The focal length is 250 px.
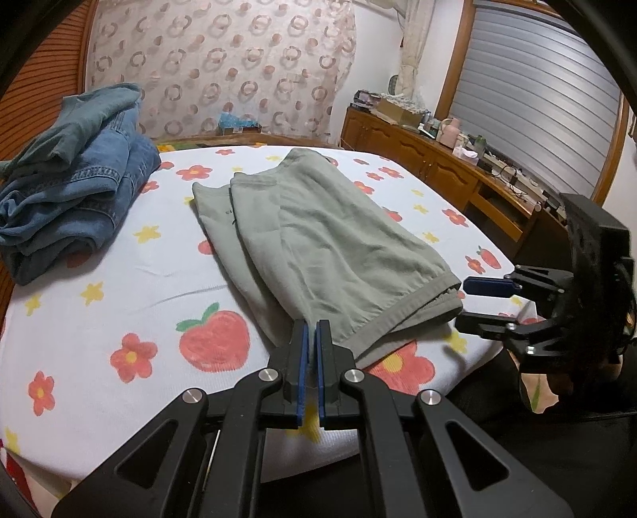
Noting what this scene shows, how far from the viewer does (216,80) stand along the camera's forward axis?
136.2cm

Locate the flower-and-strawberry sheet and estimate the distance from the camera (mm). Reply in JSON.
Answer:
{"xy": [120, 287], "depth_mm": 146}

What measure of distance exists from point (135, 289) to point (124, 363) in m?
0.060

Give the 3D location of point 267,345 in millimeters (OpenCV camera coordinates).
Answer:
(-28, 49, 146)

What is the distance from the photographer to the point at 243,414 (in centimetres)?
5.9

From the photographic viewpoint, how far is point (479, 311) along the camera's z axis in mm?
208

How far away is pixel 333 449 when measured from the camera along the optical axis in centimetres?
10.6

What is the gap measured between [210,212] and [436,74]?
2.232 meters

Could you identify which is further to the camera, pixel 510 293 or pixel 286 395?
pixel 510 293

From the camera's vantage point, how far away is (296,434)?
0.357 ft

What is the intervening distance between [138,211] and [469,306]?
36.2 centimetres

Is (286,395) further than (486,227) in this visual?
No

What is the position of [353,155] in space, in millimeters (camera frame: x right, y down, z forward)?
(88, -236, 481)

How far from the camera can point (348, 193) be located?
0.276m

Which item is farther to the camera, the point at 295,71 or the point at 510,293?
the point at 295,71

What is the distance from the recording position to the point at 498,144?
1.252 metres

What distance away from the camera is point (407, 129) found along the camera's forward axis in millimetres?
1496

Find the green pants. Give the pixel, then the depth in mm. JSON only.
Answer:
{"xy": [319, 239], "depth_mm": 214}

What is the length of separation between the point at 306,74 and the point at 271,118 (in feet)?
1.608
